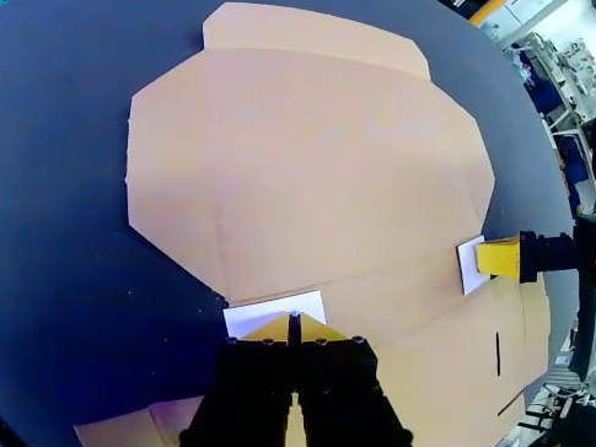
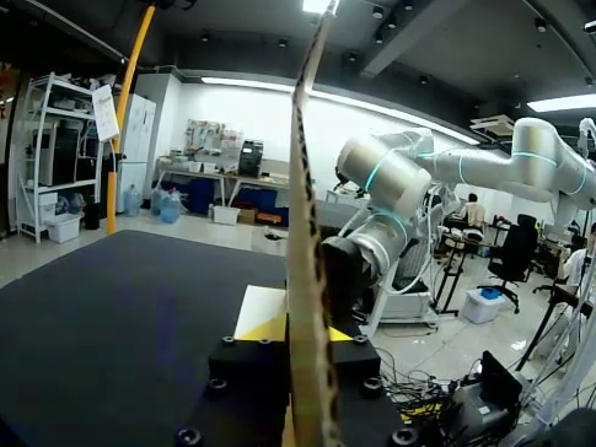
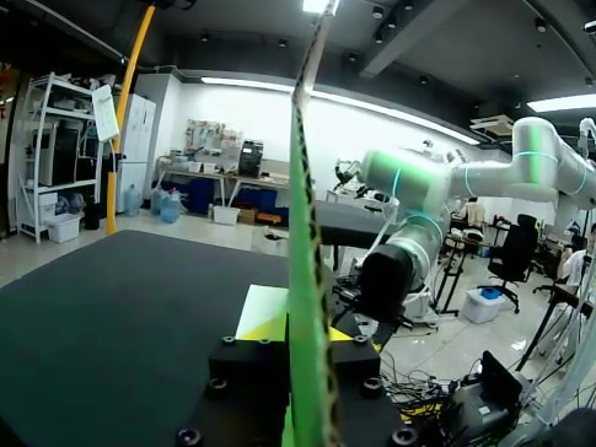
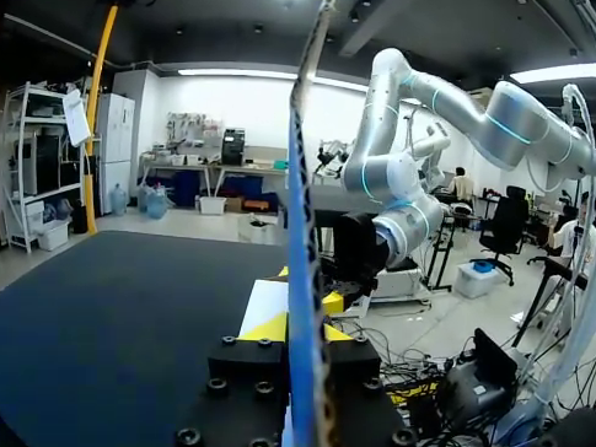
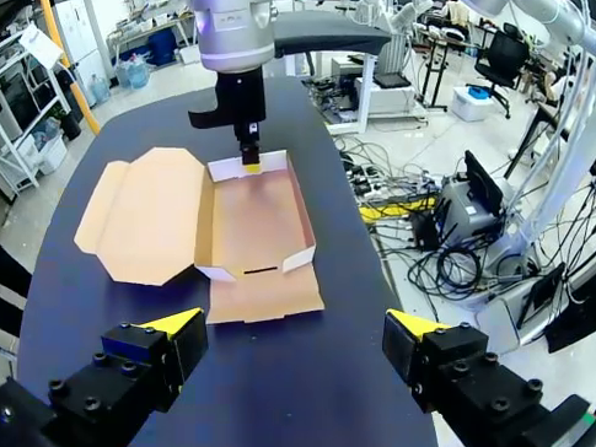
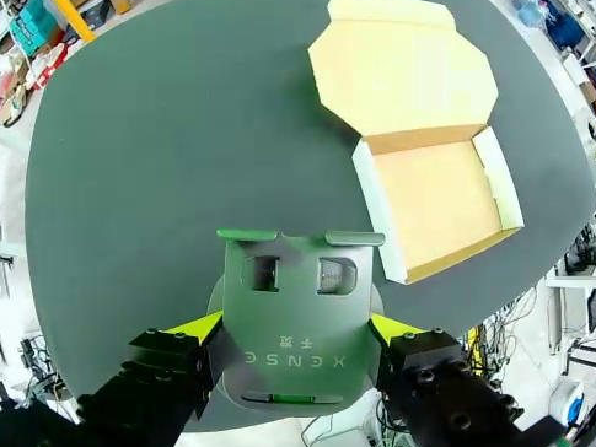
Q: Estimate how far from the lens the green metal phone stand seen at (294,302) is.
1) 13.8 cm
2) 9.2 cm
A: 2
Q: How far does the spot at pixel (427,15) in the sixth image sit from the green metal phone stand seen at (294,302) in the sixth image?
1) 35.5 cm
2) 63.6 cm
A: 1
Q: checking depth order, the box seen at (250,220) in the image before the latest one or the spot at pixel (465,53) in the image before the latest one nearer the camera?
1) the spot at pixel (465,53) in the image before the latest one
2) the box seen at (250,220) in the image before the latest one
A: 2
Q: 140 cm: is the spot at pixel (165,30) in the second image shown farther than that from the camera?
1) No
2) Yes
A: 2
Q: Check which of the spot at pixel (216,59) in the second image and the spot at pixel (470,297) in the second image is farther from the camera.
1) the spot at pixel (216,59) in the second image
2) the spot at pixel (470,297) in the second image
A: 1
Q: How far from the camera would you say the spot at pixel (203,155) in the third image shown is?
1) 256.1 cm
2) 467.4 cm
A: 2
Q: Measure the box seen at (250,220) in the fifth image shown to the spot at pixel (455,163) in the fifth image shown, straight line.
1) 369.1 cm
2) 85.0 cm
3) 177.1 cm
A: 3
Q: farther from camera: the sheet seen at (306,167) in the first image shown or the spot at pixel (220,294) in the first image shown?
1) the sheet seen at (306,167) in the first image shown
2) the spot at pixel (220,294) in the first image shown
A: 1
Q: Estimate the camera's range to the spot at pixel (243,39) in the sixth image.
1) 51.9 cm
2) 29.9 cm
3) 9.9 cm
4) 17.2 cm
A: 2
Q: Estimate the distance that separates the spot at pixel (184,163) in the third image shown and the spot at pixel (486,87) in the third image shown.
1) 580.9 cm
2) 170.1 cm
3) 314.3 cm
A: 1
